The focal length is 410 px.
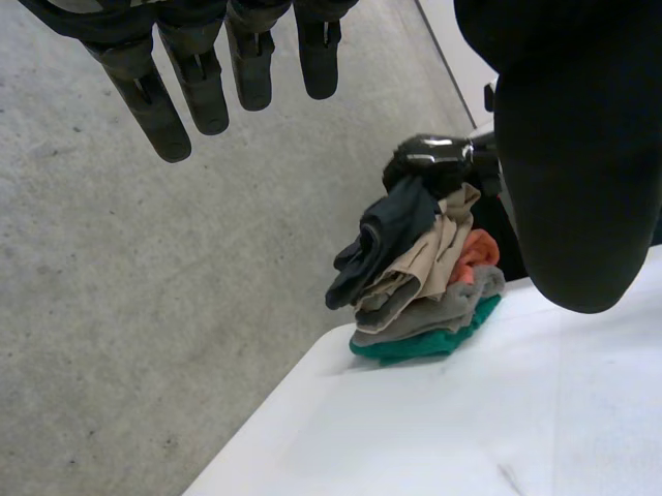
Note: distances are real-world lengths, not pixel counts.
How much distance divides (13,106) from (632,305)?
91.4 centimetres

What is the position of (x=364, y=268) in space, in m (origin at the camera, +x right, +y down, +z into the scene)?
(0.045, 0.023, 0.559)

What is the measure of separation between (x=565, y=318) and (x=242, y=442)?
1.770 feet

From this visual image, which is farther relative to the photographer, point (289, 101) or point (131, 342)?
point (289, 101)

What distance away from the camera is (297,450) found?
57.7 centimetres

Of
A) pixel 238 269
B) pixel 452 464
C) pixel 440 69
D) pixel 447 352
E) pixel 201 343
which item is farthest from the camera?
pixel 440 69

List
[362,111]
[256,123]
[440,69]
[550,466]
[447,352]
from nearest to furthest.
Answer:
[550,466] < [447,352] < [256,123] < [362,111] < [440,69]

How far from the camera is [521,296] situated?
651 mm

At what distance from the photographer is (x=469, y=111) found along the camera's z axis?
2.408 meters

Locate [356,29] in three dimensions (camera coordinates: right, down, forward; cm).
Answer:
(10.0, -91.4, 165.9)

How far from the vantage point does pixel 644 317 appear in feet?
1.523

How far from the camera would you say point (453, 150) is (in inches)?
22.36

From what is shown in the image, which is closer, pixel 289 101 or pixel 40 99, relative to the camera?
pixel 40 99

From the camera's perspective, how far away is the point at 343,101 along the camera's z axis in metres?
1.400

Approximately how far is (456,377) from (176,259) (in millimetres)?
522

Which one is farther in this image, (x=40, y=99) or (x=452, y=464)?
(x=40, y=99)

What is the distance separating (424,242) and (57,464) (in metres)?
0.571

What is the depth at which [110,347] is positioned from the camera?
0.618 metres

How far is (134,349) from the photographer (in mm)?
646

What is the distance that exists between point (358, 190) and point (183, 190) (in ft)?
2.060

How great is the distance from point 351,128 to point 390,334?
925mm

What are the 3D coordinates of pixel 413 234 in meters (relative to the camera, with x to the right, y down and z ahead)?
(0.112, -0.024, 0.561)

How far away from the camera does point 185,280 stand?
75.0 cm
